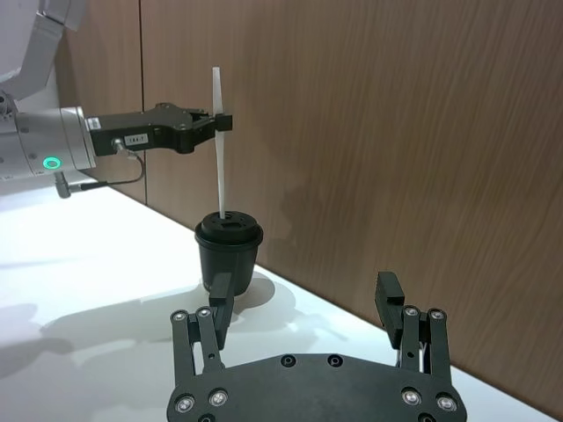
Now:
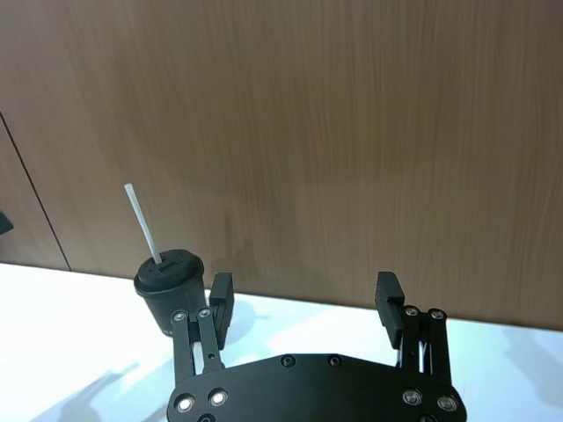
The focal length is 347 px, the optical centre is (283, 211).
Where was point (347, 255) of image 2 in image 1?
[409, 278]
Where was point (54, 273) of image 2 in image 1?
[132, 202]
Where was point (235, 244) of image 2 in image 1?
[298, 229]
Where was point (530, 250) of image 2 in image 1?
out of view
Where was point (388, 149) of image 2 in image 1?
[496, 178]
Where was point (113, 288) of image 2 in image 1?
[175, 233]
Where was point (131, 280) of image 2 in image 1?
[192, 232]
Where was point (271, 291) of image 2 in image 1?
[317, 288]
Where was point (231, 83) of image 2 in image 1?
[352, 67]
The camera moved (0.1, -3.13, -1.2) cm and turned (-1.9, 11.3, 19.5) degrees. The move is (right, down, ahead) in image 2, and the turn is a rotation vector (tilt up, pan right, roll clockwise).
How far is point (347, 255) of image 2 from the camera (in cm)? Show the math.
In image 1: (409, 278)
Lens distortion: small
With the camera's turn undone = (409, 278) rotated by (1.9, -11.3, -19.5) degrees = (349, 231)
Shift in y = 231 - 255 = -24 px
Pixels from centre = 231 - 211 = 20 px
Depth = (focal length · move down - pixels from centre · move ahead) / shift = (347 · (-3.13) - 20 · (-1.2)) / (-24) = (-1086.11 - (-24)) / (-24) = -1062.11 / (-24) = 44.3 cm
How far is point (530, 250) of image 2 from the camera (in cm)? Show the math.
In image 1: out of view, so can't triangulate
Estimated depth ≈ 36.2 cm
